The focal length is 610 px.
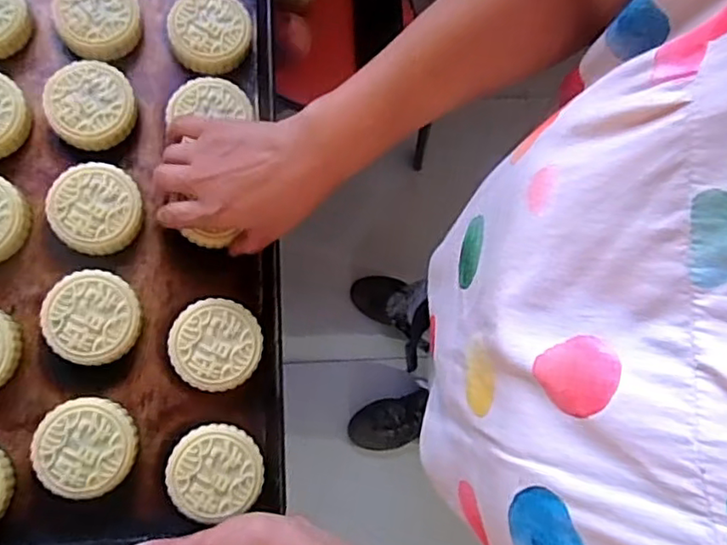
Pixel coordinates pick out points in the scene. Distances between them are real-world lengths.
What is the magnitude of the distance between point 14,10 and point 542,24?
1.387ft

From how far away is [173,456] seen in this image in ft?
1.51

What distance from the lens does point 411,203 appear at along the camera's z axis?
131.8 cm

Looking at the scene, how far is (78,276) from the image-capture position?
465mm

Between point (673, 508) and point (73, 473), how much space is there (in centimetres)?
39.5

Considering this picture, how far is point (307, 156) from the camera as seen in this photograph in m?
0.42

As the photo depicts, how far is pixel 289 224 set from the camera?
17.90 inches

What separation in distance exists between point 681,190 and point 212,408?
37.9cm

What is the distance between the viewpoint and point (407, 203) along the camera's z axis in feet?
4.33

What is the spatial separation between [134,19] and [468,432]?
1.426ft

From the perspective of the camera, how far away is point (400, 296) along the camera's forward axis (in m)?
1.27

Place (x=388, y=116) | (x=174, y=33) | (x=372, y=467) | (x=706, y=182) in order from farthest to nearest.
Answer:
(x=372, y=467)
(x=174, y=33)
(x=388, y=116)
(x=706, y=182)

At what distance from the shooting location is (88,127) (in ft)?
1.60

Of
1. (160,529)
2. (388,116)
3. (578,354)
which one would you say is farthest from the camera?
(160,529)

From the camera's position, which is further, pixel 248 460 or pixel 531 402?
pixel 248 460

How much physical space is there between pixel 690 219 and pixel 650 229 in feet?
0.05

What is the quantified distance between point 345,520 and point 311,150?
1009 millimetres

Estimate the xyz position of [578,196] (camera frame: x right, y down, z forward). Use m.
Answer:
(0.090, -0.032, 0.266)

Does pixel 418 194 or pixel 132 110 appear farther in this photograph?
pixel 418 194

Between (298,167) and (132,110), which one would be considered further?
(132,110)

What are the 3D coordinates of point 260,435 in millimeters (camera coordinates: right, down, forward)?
(-84, 131, 492)

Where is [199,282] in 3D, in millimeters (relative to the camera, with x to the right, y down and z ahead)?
(-140, 9, 510)

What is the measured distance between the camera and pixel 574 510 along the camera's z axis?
23.9 cm
